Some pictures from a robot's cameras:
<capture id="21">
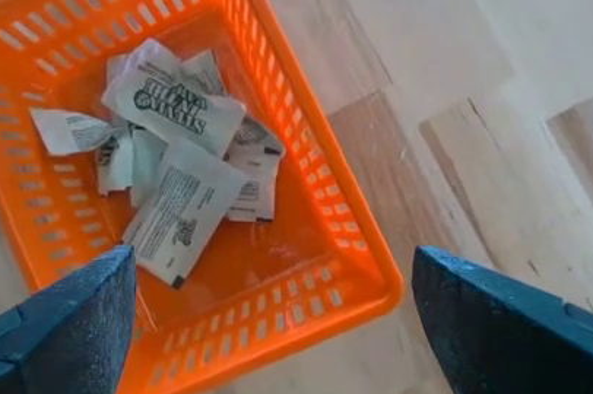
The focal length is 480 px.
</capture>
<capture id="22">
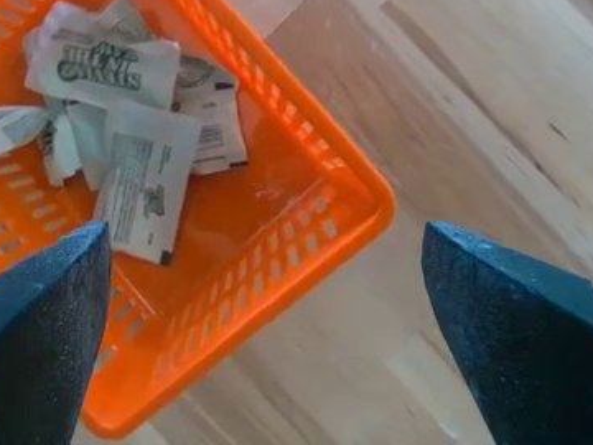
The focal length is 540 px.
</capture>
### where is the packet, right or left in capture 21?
left

